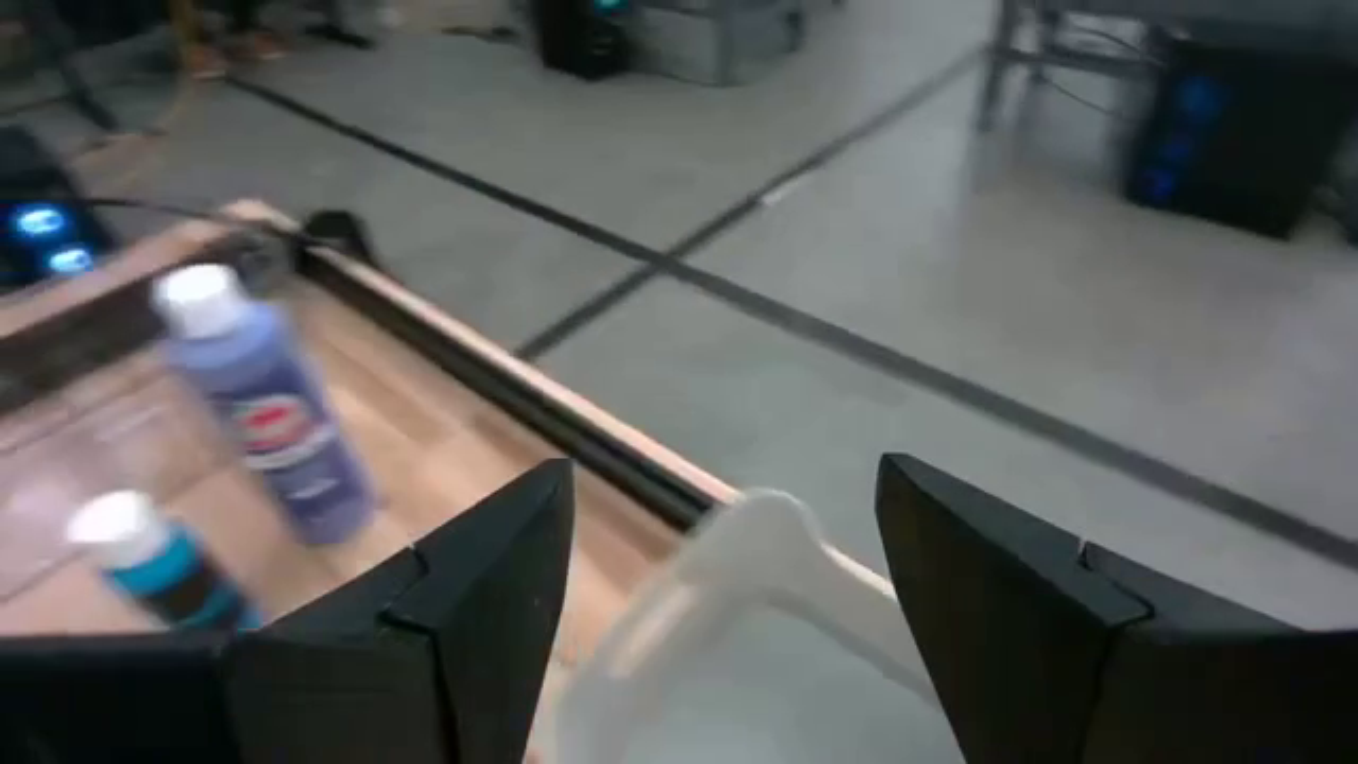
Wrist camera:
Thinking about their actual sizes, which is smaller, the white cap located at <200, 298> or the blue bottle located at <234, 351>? white cap
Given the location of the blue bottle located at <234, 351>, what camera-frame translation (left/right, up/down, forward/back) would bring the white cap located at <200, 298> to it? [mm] 8 to the right, then 22 down, then 11 forward
